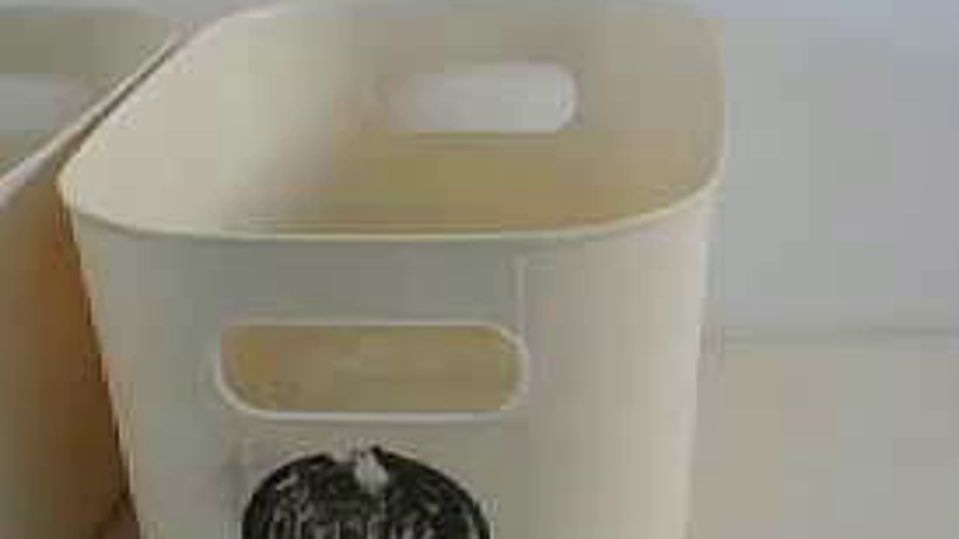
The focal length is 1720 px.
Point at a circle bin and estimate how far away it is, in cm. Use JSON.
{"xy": [418, 467], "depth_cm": 44.6}
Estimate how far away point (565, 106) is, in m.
0.64
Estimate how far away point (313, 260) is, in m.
0.41
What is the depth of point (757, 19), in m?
0.64
